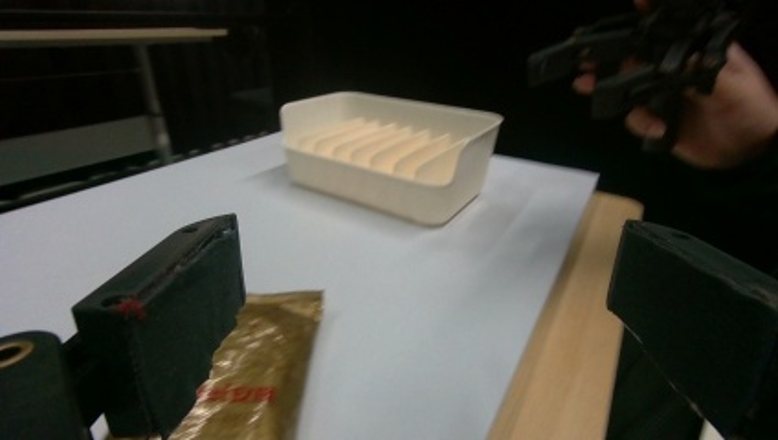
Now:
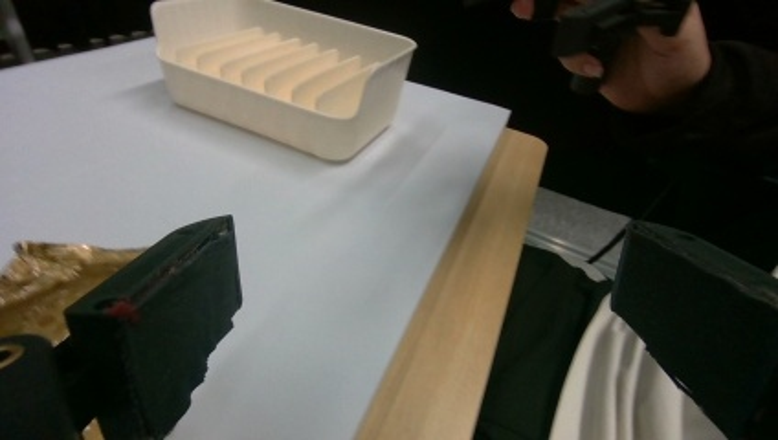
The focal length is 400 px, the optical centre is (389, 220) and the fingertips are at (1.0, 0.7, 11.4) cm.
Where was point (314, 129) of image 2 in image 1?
[413, 196]
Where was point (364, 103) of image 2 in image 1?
[458, 171]
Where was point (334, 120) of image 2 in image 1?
[431, 187]
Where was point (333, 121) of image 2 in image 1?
[430, 188]
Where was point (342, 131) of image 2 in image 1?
[438, 196]
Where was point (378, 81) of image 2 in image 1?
[470, 152]
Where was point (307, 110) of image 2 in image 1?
[406, 180]
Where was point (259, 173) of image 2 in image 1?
[364, 236]
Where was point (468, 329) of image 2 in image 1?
[577, 381]
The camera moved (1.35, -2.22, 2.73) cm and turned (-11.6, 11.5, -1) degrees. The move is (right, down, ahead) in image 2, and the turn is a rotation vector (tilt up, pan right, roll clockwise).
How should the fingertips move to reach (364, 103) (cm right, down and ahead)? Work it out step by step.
Match in image 1: (458, 171)
Lens distortion: small
With the camera's turn undone = (458, 171) rotated by (11.6, -11.5, 1) degrees = (380, 87)
Parallax in x = 380 − 364 = 16 px
Pixels from centre = 380 − 389 = -9 px
Depth = (focal length × move right − pixels from centre × move ahead) ÷ parallax = (400 × 1.35 − (-9) × 2.73) ÷ 16 = (540 − (-24.57)) ÷ 16 = 564.57 ÷ 16 = 35.3 cm
Right of the camera = (x − centre x) × depth ÷ focal length = (364 − 389) × 35.3 ÷ 400 = -2.2 cm
Down from the camera = (y − centre y) × depth ÷ focal length = (103 − 220) × 35.3 ÷ 400 = -10.3 cm
From the fingertips = (right, down, depth) − fingertips = (-2.2, -10.3, 35.3) − (1.0, 0.7, 11.4) = (-3.2, -11.0, 23.9) cm
Between the fingers? no
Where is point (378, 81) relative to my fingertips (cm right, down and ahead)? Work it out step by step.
Match in image 1: (470, 152)
Lens distortion: small
With the camera's turn undone = (470, 152) rotated by (11.6, -11.5, 1) degrees = (393, 67)
Parallax in x = 393 − 378 = 15 px
Pixels from centre = 393 − 389 = 4 px
Depth = (focal length × move right − pixels from centre × move ahead) ÷ parallax = (400 × 1.35 − 4 × 2.73) ÷ 15 = (540 − 10.92) ÷ 15 = 529.08 ÷ 15 = 35.3 cm
Right of the camera = (x − centre x) × depth ÷ focal length = (378 − 389) × 35.3 ÷ 400 = -1.0 cm
Down from the camera = (y − centre y) × depth ÷ focal length = (81 − 220) × 35.3 ÷ 400 = -12.3 cm
From the fingertips = (right, down, depth) − fingertips = (-1.0, -12.3, 35.3) − (1.0, 0.7, 11.4) = (-2.0, -13.0, 23.9) cm
Between the fingers? no
